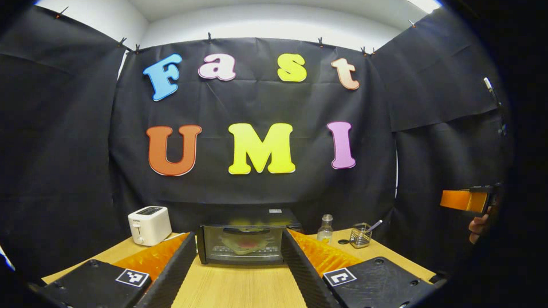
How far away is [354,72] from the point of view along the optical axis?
39.81 inches

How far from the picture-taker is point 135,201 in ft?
2.501

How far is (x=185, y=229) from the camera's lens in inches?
30.70

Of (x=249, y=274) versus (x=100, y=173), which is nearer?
(x=249, y=274)

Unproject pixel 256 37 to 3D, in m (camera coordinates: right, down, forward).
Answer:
(-0.073, -0.916, 1.027)

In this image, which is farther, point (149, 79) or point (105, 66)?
point (149, 79)

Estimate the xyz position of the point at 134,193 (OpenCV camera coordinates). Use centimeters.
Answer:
(-73.6, 24.9, 75.4)

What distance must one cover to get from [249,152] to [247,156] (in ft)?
0.069

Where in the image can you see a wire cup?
(360, 236)

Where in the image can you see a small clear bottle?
(327, 228)

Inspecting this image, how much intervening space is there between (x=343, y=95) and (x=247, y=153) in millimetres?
676

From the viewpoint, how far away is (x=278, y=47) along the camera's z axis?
101.7cm

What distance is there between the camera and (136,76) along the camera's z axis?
0.807 meters

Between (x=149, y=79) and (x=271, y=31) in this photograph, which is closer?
(x=149, y=79)

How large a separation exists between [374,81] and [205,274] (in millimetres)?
1438

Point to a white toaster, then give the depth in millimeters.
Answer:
(150, 224), 526 millimeters

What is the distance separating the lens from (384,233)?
0.851 m

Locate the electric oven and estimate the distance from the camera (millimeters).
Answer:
(245, 243), 505 millimeters

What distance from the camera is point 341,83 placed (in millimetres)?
994

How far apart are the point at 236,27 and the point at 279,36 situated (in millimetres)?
324

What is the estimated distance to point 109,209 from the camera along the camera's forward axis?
62.4 centimetres
